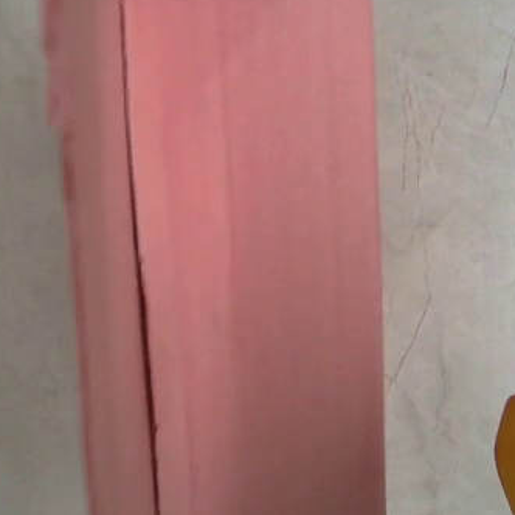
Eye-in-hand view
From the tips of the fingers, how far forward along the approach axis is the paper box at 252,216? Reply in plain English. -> Looking down the gripper's axis, the fingertips are behind the paper box at 252,216 by 16 mm.
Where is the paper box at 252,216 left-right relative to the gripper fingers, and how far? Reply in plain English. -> Measured sideways from the fingers, the position of the paper box at 252,216 is 7 mm to the right.
